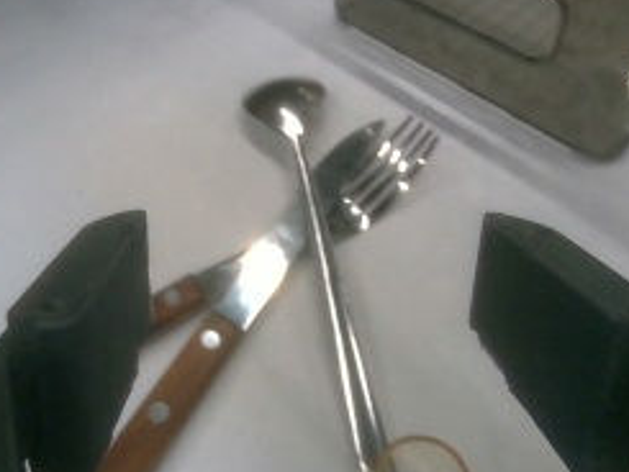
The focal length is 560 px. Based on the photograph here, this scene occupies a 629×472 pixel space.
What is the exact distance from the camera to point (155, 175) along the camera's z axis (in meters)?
0.235

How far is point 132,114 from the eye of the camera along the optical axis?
0.257m

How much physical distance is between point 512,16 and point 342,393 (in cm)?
19.9

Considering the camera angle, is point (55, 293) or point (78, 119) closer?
point (55, 293)

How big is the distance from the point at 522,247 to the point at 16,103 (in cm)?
26.3

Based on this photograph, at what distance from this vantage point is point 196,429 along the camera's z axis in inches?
6.97

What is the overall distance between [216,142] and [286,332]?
9.6 centimetres

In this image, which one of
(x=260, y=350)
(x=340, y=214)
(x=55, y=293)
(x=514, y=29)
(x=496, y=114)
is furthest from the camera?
(x=514, y=29)

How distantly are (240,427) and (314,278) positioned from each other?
5.8 centimetres

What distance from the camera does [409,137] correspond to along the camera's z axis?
23.6cm

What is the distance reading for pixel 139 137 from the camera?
0.248m

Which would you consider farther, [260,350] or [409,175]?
[409,175]

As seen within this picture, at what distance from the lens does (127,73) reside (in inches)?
10.78

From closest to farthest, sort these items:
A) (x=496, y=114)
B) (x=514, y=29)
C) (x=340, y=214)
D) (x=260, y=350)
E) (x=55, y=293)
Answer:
(x=55, y=293) < (x=260, y=350) < (x=340, y=214) < (x=496, y=114) < (x=514, y=29)

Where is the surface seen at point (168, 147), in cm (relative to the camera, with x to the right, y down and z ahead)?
(-6.6, -4.0, 24.4)

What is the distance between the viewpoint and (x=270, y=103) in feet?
0.808

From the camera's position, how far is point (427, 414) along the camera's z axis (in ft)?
0.583

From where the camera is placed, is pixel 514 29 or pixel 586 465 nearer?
pixel 586 465

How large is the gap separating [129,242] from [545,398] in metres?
0.066

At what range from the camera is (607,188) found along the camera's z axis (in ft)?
0.719

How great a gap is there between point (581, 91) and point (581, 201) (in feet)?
0.133

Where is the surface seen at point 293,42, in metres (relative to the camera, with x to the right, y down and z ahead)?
(-0.011, -0.098, 0.278)

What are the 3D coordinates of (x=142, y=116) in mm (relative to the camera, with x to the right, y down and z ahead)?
(-81, -56, 255)
